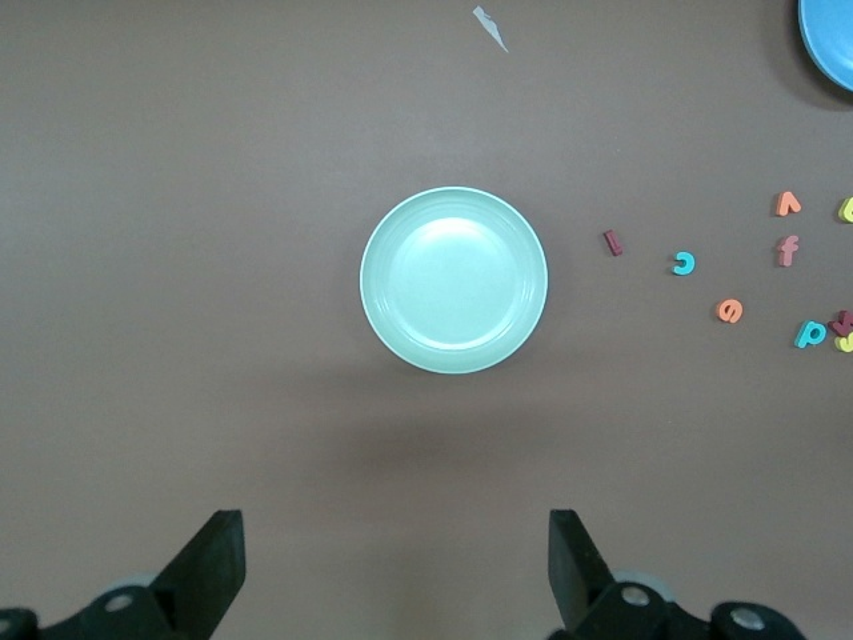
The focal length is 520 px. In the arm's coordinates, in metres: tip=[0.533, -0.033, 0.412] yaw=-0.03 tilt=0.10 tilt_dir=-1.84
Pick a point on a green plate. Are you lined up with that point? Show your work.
Green plate: pixel (455, 270)
Where the gripper would land: (430, 315)
Error right in the picture ≈ 0.028 m
Error up in the picture ≈ 0.048 m
Picture right, in the arm's axes = (cos(yaw), sin(yaw)) = (cos(-0.03), sin(-0.03)) = (1.000, -0.030)
Picture up, in the arm's axes = (-sin(yaw), cos(yaw)) = (0.030, 1.000)
Move = error right * picture right + error up * picture up = 0.028 * (1.000, -0.030) + 0.048 * (0.030, 1.000) = (0.029, 0.047) m
New position = tip + move = (0.533, -0.033) + (0.029, 0.047) = (0.562, 0.014) m
Length of the move = sqrt(0.029^2 + 0.047^2) = 0.055 m
Lined up (within 0.02 m)? 0.055 >= 0.02, so no
